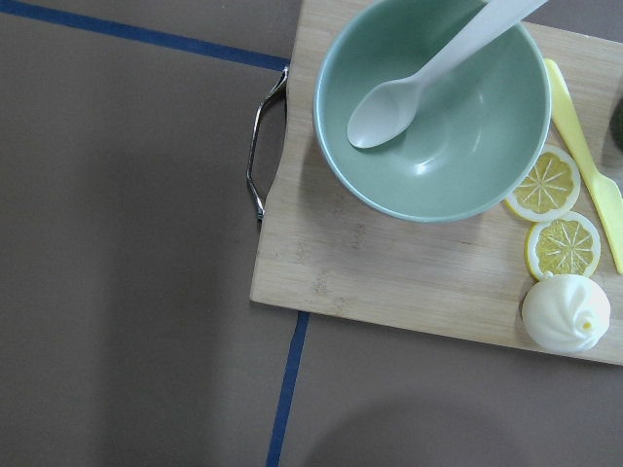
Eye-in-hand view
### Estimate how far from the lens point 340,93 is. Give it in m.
Depth: 0.286 m.

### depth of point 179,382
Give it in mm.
It's about 347 mm away.

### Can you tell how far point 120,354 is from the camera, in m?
Looks like 0.344 m.

